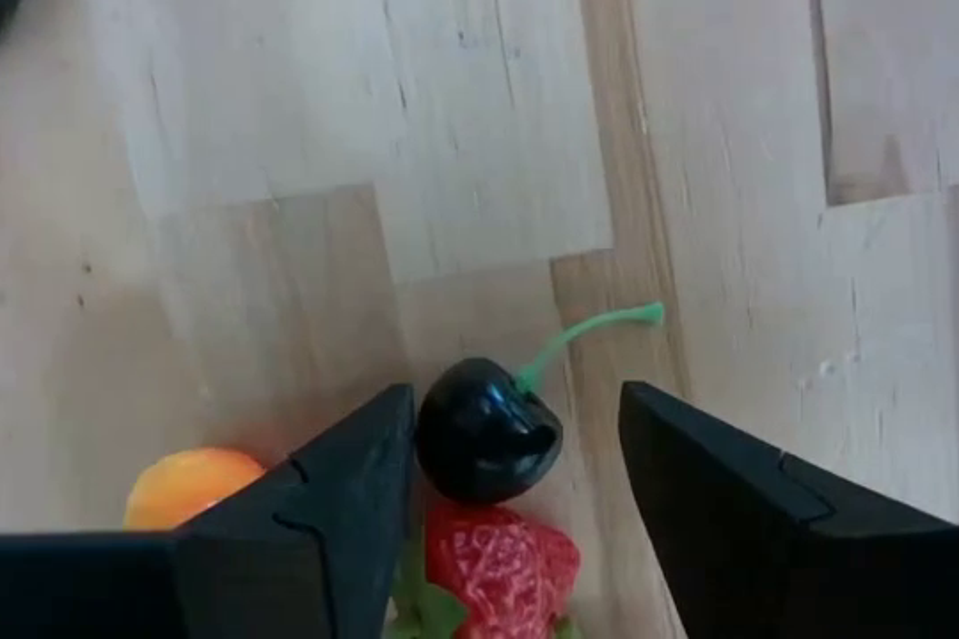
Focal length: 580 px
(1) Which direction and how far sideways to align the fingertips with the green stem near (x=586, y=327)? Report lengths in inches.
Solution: Right 0.5 inches.
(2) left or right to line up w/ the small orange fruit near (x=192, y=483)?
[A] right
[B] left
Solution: B
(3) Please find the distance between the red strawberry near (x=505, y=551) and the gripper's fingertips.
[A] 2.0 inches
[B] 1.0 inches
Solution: B
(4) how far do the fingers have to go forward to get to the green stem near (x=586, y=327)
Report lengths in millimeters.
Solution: 13 millimeters.
